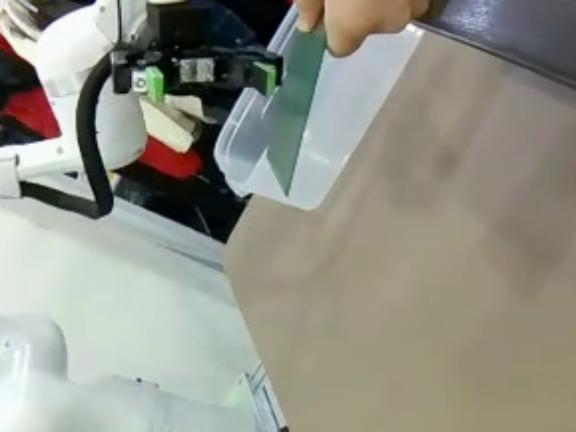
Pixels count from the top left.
- the point at <48, 54> camera range (feet): 2.5
- closer one (the point at <228, 413>, the point at <30, 36>): point at <228, 413>
- straight-line distance the point at <208, 277> to the point at <58, 265> (feet): 1.8
- Euclidean the point at <30, 36>–the point at <204, 233> (feet): 3.5
- additional distance the point at <208, 277> beyond the point at <58, 265> (feet): 1.2
